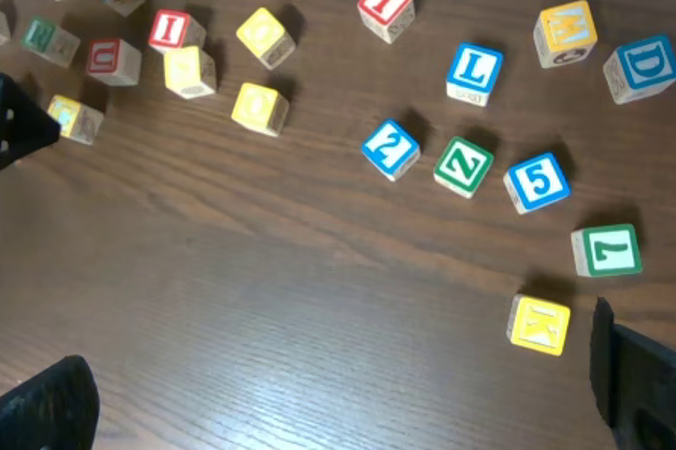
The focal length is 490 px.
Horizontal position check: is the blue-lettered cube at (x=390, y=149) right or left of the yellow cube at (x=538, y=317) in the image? Left.
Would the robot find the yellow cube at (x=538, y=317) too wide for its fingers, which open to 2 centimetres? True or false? True.
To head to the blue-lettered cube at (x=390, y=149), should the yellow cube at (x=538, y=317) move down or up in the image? Up.
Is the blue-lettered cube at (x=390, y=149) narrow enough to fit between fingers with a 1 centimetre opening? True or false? False.
